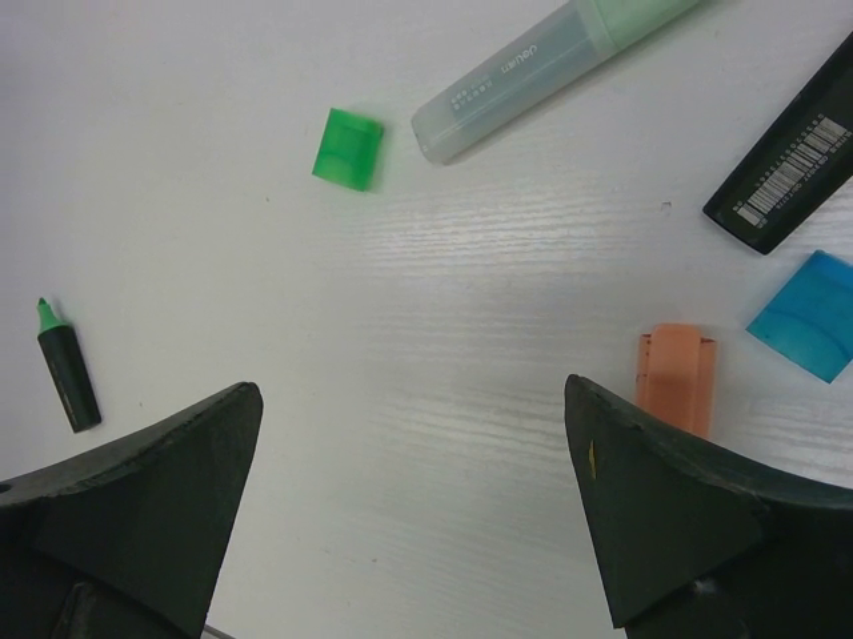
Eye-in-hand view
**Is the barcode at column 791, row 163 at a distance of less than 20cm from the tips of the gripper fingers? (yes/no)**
Yes

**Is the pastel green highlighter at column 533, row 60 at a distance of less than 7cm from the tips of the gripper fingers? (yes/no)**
No

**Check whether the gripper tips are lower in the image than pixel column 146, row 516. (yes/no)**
No

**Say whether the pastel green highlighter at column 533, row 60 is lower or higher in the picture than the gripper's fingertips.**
Higher

